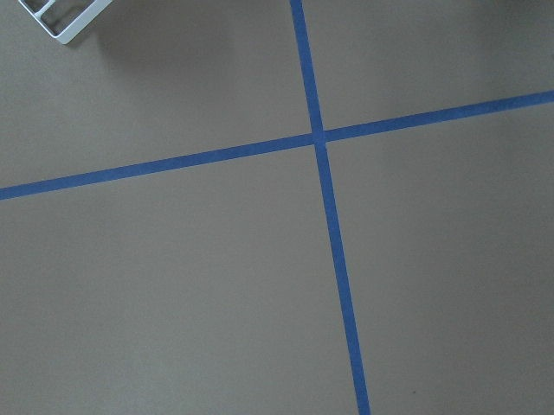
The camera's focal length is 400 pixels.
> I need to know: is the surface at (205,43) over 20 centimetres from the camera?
yes
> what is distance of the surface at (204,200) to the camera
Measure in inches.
14 inches
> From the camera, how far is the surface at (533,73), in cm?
33 centimetres
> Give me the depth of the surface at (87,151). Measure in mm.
350 millimetres
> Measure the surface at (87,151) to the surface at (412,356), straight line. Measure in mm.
330 millimetres
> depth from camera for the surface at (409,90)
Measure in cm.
34 centimetres
